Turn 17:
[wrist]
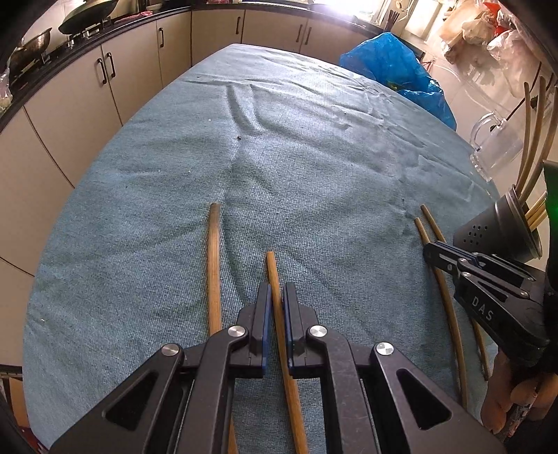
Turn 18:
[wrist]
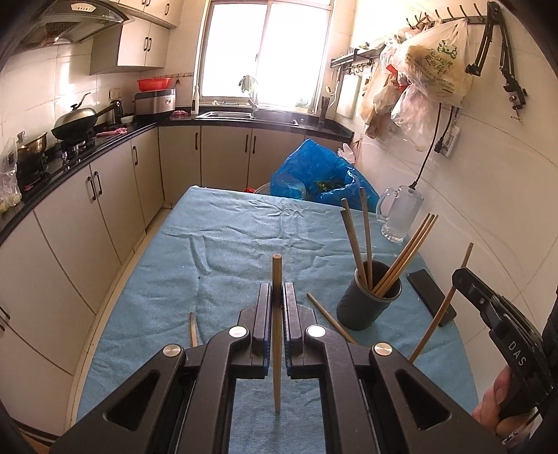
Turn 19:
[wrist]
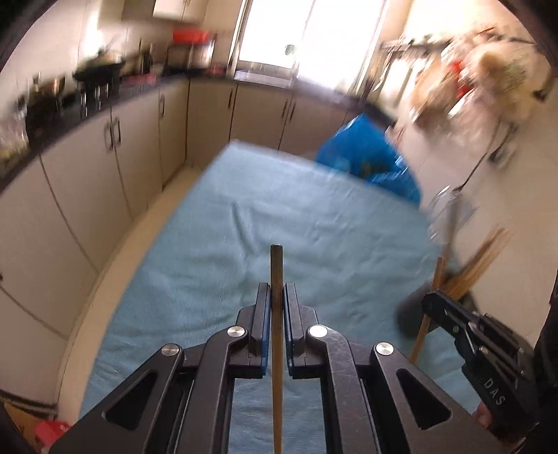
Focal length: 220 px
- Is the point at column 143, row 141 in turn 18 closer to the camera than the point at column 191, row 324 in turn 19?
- nope
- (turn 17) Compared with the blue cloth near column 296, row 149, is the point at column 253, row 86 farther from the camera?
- yep
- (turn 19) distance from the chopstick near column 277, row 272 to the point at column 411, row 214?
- about 0.560 m
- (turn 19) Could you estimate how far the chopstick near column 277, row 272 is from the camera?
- about 0.132 m
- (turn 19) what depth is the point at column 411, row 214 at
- about 0.530 m
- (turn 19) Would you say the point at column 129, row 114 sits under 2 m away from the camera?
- yep
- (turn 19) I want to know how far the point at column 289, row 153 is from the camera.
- about 1.466 m
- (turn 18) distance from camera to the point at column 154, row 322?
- about 0.277 m
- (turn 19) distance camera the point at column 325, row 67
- about 1.443 m
